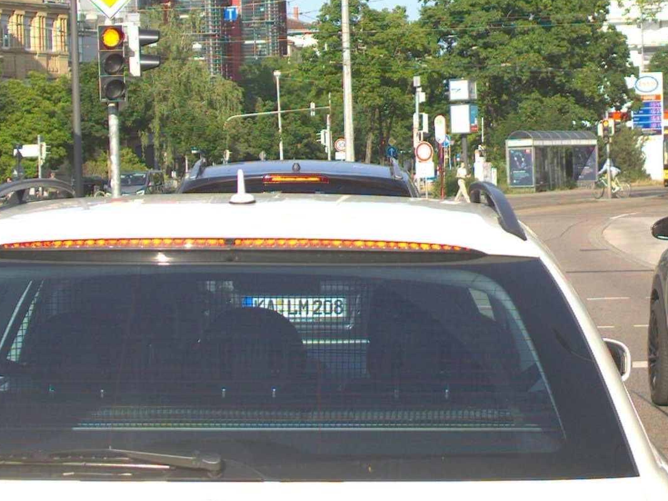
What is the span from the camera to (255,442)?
3.33 m

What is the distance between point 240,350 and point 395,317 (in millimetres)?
288

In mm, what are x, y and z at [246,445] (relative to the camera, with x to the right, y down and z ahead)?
(-143, 315, 3502)

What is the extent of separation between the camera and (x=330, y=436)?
3.51 metres

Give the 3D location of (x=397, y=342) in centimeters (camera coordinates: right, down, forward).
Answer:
(11, 15, 359)

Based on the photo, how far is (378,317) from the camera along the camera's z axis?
3642 mm

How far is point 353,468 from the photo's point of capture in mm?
3350

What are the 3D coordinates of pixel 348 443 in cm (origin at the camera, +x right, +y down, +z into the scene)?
(2, 32, 355)

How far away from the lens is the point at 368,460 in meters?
3.38

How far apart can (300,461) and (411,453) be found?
0.41 metres

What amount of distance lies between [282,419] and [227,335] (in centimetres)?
17

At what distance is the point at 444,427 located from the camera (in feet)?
12.0

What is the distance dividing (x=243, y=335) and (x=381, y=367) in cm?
23

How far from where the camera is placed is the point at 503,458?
10.9 feet

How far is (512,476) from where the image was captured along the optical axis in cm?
332

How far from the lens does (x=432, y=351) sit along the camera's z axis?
11.7ft

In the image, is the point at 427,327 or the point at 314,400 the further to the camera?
the point at 427,327

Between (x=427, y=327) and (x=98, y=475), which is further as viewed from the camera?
(x=427, y=327)

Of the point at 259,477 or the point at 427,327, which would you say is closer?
the point at 259,477

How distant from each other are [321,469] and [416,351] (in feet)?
1.15

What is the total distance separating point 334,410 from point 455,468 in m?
0.22
